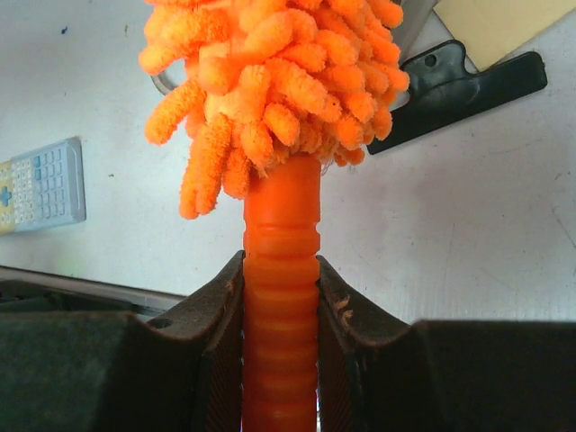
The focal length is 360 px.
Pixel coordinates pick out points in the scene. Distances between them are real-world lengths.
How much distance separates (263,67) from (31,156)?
37.0 centimetres

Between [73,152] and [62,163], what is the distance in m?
0.014

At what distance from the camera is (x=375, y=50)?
111 mm

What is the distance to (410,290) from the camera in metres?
0.221

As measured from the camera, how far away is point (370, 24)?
113mm

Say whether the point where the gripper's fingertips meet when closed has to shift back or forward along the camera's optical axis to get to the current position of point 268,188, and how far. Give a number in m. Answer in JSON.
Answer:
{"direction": "back", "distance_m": 0.044}

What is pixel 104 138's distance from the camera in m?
0.335

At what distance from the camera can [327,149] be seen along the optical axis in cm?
10.9

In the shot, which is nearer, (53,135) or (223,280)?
(223,280)

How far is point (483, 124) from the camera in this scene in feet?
0.674

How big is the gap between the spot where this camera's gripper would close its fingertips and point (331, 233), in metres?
0.099

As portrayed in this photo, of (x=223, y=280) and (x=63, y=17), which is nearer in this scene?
(x=223, y=280)

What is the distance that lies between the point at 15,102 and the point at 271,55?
435 millimetres

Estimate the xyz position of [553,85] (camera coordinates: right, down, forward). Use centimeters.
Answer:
(14.5, -7.3, 19.2)

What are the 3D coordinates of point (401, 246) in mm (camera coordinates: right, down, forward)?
(72, 16, 223)

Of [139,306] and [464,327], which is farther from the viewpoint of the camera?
[139,306]

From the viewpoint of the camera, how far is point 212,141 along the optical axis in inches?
3.74

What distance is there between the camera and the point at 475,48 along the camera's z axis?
20.5 centimetres

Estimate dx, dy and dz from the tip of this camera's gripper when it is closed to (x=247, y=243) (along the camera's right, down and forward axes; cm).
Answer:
(-1.1, -1.0, -3.8)

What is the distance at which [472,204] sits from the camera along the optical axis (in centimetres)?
20.7

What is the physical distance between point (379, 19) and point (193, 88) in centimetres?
6.8

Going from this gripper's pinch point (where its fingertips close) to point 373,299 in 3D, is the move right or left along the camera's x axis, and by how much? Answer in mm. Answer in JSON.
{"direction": "right", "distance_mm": 58}

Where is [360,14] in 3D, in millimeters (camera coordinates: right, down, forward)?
(21, -60, 103)

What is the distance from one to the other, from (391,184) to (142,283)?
226 millimetres

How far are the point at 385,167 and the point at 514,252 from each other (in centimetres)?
8.8

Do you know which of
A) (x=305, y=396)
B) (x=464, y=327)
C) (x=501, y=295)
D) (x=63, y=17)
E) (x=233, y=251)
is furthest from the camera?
(x=63, y=17)

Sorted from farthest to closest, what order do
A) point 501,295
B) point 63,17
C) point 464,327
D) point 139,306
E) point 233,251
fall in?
point 63,17
point 139,306
point 233,251
point 501,295
point 464,327
